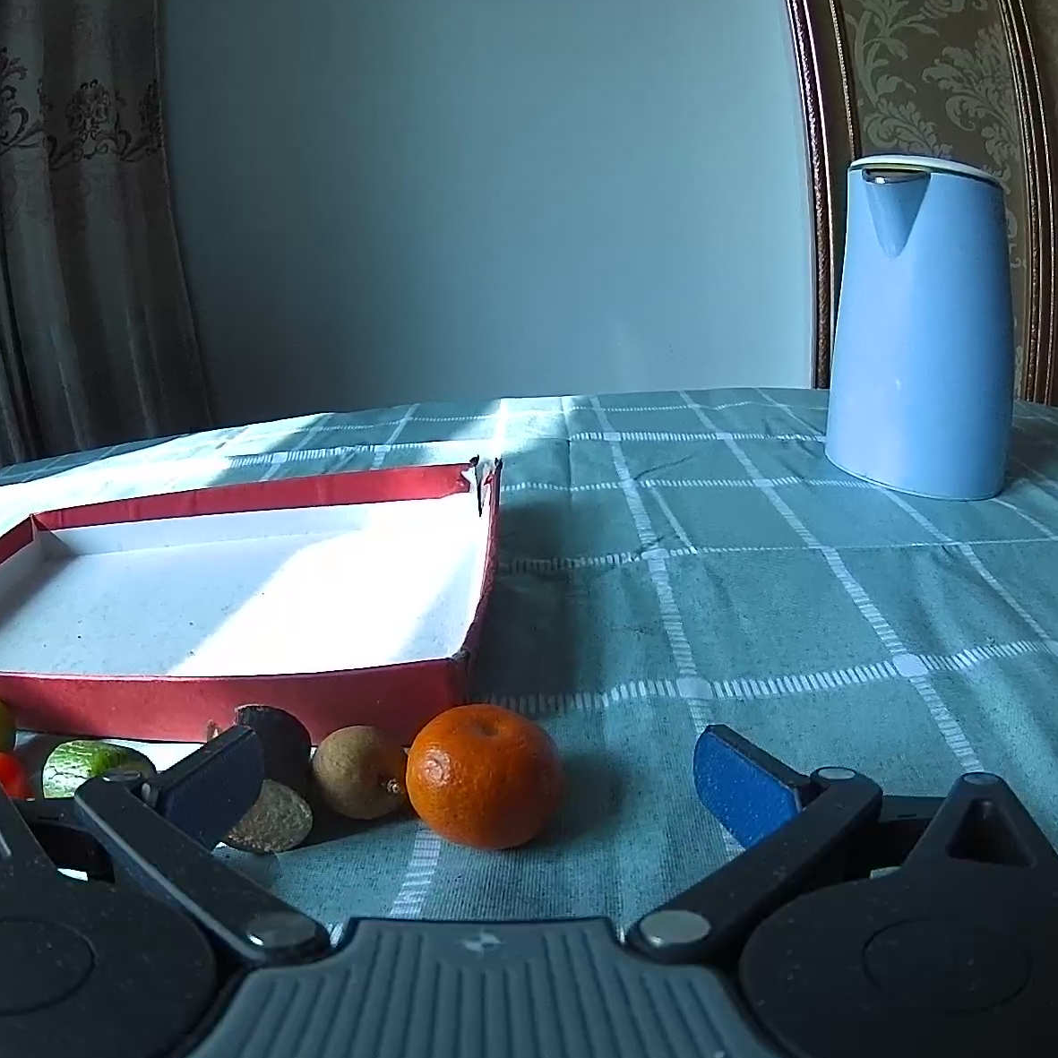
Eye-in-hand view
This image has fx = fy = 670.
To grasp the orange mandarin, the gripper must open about 4.4cm.
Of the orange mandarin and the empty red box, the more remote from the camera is the empty red box.
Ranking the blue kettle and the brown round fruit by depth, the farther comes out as the blue kettle.
